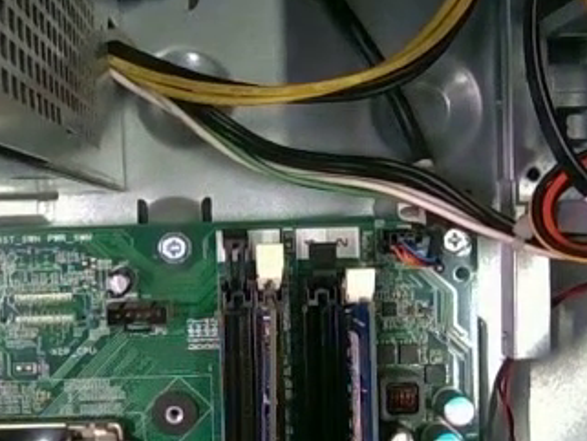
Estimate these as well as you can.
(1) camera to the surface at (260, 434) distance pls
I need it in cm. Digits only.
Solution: 18
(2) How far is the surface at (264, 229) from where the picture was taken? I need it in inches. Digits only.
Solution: 7
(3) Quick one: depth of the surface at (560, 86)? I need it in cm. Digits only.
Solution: 20
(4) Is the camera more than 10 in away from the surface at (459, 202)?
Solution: no
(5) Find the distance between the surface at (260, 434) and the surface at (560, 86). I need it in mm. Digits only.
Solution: 122
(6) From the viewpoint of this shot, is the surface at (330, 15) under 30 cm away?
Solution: yes
